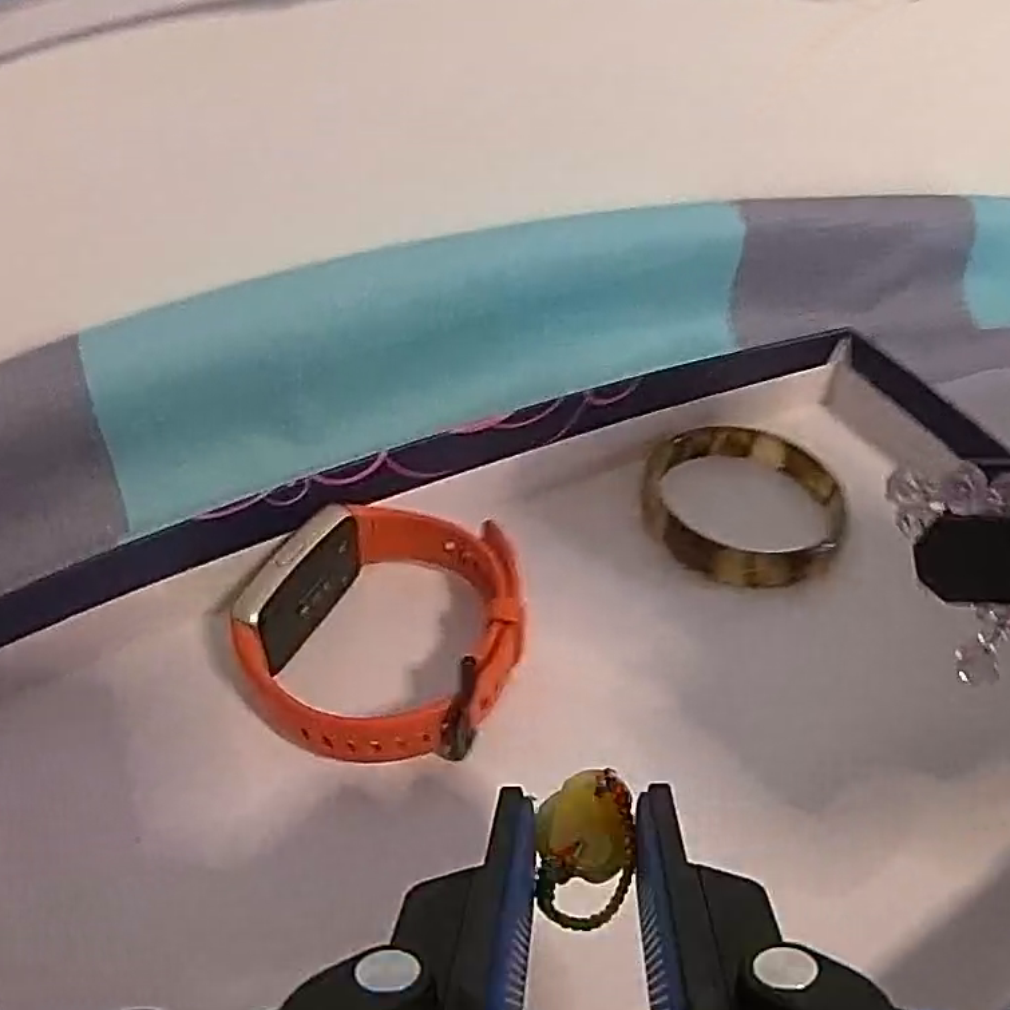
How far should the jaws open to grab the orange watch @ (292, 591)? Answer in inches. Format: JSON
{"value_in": 2.6}
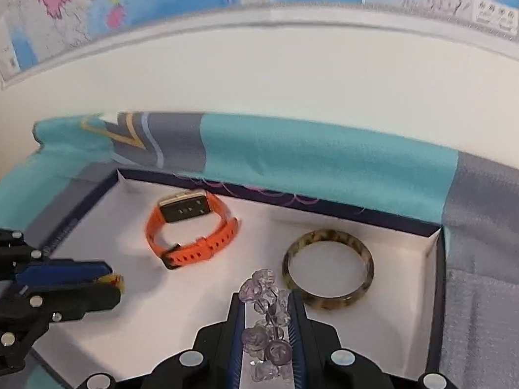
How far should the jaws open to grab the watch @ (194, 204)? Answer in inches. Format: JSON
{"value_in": 2.6}
